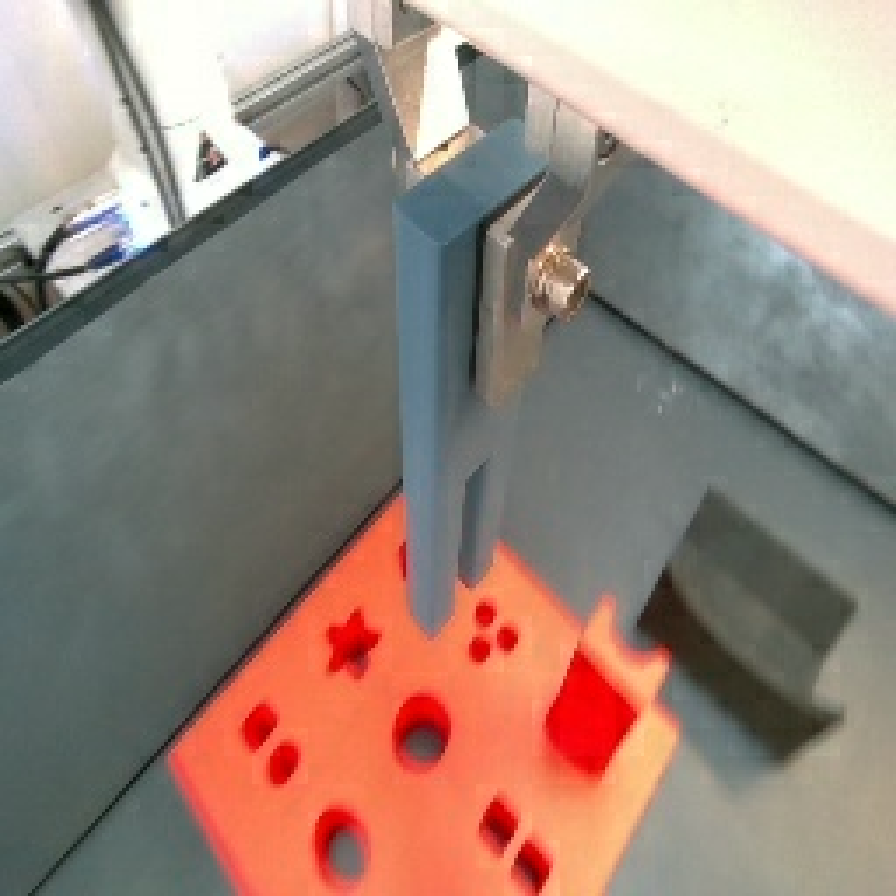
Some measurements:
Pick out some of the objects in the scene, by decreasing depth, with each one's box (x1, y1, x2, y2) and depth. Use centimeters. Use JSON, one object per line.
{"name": "dark gray curved block", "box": [640, 490, 854, 756], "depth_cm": 43.4}
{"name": "red board with holes", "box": [172, 500, 676, 896], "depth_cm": 34.4}

